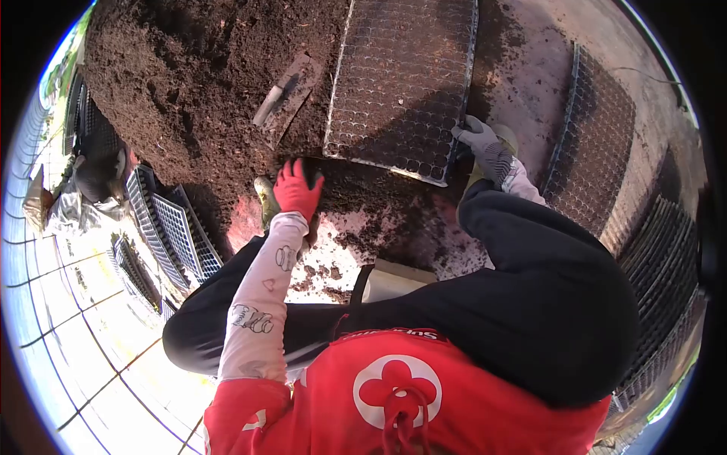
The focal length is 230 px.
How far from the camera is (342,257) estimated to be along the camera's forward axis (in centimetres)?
64.1

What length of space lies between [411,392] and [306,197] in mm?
401

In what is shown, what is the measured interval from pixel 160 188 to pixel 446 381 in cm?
100.8

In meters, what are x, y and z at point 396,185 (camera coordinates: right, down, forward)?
(0.080, -0.119, 0.489)

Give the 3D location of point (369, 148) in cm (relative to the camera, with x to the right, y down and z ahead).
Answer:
(2.1, -19.4, 46.2)

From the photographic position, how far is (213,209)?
0.66m

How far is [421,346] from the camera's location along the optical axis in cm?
19.5

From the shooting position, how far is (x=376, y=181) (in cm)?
49.5

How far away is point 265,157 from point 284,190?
163 millimetres

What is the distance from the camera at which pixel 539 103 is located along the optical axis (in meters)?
0.33

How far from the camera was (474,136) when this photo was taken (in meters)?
0.34

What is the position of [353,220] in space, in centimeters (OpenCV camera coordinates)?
(-1.5, -5.1, 58.5)

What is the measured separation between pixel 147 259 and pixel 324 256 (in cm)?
136.8

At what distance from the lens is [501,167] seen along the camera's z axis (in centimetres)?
31.5

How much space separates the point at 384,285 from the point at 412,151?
0.28m

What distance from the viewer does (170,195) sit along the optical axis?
0.62 metres

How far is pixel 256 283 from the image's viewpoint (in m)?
0.32
